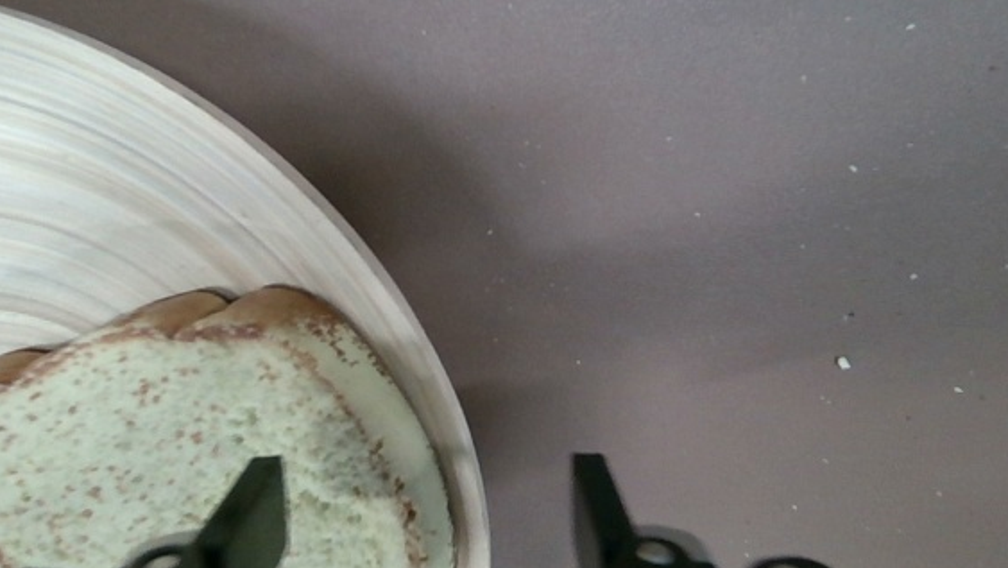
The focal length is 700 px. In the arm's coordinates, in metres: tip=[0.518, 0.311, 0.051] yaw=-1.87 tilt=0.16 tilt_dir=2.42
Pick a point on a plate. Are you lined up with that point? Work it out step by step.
Plate: at (72, 190)
Going straight down, the gripper lands at: (436, 441)
Gap right in the image ≈ -0.100 m
Gap up in the image ≈ 0.063 m
Image right, in the arm's axes = (cos(yaw), sin(yaw)) = (cos(-1.87), sin(-1.87)) = (-0.295, -0.956)
Image up, in the arm's axes = (-sin(yaw), cos(yaw)) = (0.956, -0.295)
Move = gap right · image right + gap up · image up = -0.100 · (-0.295, -0.956) + 0.063 · (0.956, -0.295) = (0.090, 0.077) m
Goal = tip + move = (0.518, 0.311) + (0.090, 0.077) = (0.608, 0.388) m
Length of the move = √(0.090² + 0.077²) = 0.118 m
Lined up (within 0.02 m)? 0.118 ≥ 0.02, so no
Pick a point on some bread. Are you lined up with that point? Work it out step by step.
Bread: at (85, 450)
Going straight down, the gripper lands at: (436, 441)
Gap right in the image ≈ -0.101 m
Gap up in the image ≈ -0.009 m
Image right, in the arm's axes = (cos(yaw), sin(yaw)) = (cos(-1.87), sin(-1.87)) = (-0.295, -0.956)
Image up, in the arm's axes = (-sin(yaw), cos(yaw)) = (0.956, -0.295)
Move = gap right · image right + gap up · image up = -0.101 · (-0.295, -0.956) + (-0.009) · (0.956, -0.295) = (0.021, 0.099) m
Goal = tip + move = (0.518, 0.311) + (0.021, 0.099) = (0.539, 0.410) m
Length of the move = √(0.021² + 0.099²) = 0.101 m
Lined up (within 0.02 m)? 0.101 ≥ 0.02, so no
